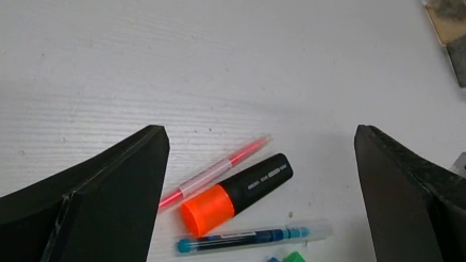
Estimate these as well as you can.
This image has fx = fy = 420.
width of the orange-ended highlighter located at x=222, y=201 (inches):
1.0
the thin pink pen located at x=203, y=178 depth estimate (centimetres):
30.4
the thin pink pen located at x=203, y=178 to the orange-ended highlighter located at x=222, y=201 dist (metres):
0.024
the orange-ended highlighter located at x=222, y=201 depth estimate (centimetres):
29.1
